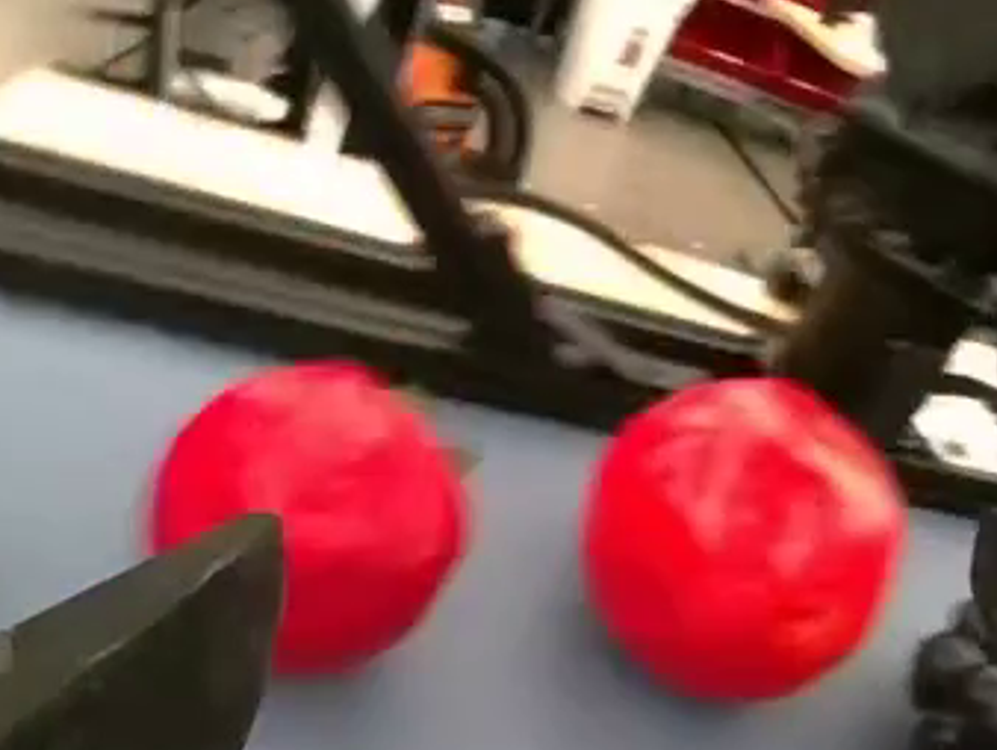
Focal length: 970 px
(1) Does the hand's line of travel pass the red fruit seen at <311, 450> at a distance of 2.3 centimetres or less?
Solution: no
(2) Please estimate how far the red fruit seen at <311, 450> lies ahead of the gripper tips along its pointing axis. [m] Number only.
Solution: 0.065
